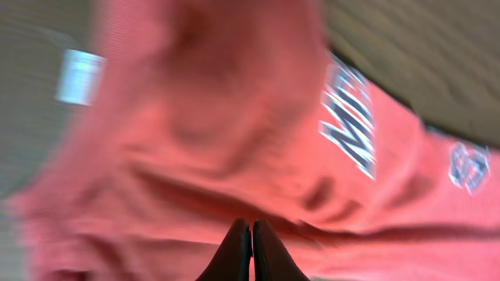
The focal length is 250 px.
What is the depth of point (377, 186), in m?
0.219
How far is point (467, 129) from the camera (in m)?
0.236
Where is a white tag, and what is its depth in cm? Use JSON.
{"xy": [82, 63], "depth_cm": 15.2}
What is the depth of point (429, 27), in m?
0.200
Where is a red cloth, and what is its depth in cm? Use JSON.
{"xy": [197, 151], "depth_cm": 17.7}
